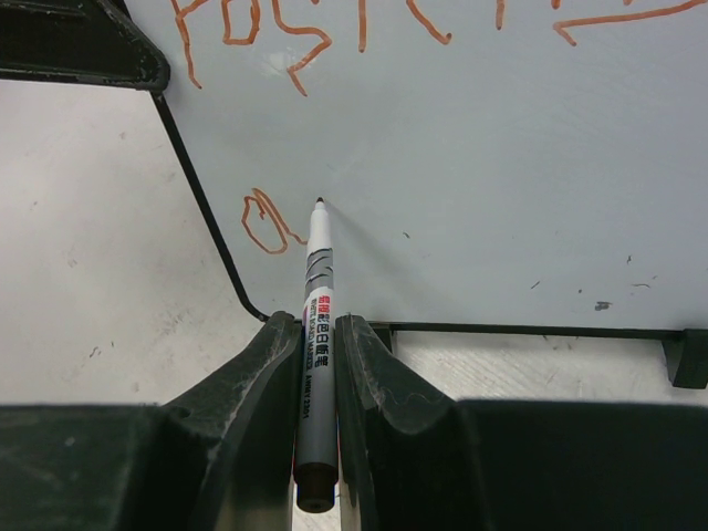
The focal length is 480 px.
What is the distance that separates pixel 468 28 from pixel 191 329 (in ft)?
0.82

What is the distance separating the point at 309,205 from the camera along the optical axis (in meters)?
0.21

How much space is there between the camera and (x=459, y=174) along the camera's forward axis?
0.18 meters

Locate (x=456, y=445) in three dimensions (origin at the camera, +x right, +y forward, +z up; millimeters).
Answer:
(7, 32, -12)

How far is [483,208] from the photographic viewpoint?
194 mm

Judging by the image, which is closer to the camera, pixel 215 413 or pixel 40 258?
pixel 215 413

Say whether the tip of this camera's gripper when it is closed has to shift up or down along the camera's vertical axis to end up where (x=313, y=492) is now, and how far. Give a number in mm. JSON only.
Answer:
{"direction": "down", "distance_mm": 27}

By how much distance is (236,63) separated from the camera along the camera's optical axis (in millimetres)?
173

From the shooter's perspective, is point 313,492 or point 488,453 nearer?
point 488,453

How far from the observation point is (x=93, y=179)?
39.8 centimetres

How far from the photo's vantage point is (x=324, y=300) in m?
0.16

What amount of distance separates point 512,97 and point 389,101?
0.04m

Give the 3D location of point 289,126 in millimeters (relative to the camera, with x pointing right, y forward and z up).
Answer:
(-25, 186, 54)

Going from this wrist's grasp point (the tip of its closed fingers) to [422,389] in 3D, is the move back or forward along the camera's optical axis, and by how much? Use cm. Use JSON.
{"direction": "back", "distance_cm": 6.4}

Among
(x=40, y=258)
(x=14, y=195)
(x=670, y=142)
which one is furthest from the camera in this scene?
(x=14, y=195)

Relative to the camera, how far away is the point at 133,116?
1.361 feet

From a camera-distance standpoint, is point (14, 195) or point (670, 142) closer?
point (670, 142)

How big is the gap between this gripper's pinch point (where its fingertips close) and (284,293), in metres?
0.11

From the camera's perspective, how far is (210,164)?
0.679ft

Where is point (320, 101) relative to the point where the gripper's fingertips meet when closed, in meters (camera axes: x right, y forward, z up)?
(-0.001, 0.027, 0.078)

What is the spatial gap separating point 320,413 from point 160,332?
250 mm

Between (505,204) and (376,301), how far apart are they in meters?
0.08

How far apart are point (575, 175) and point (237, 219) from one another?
0.471 ft

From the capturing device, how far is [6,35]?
0.16 meters

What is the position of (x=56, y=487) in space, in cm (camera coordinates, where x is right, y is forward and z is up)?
(-1.8, 2.8, -1.3)

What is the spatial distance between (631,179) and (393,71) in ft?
0.30

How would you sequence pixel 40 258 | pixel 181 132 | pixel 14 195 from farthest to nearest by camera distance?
pixel 14 195 → pixel 40 258 → pixel 181 132
